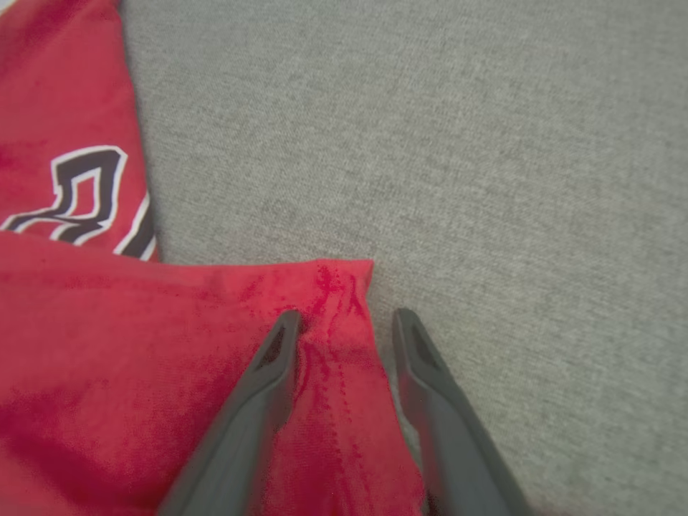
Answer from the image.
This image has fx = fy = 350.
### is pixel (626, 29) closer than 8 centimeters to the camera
No.

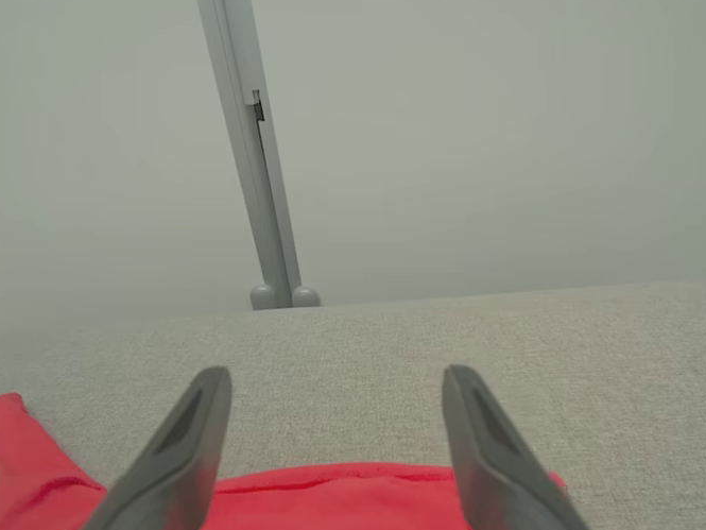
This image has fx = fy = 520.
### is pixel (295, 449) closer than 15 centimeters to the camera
No.

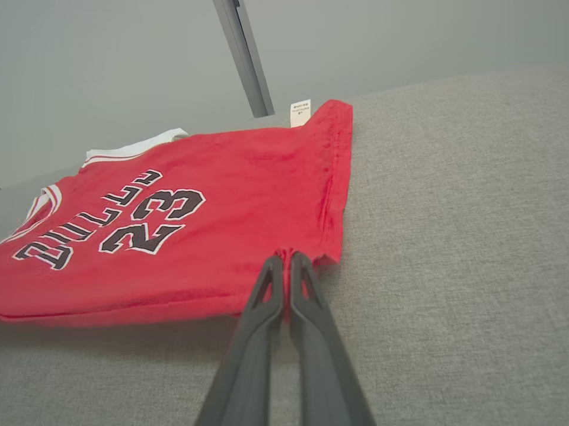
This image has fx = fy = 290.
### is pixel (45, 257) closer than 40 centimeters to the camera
Yes.

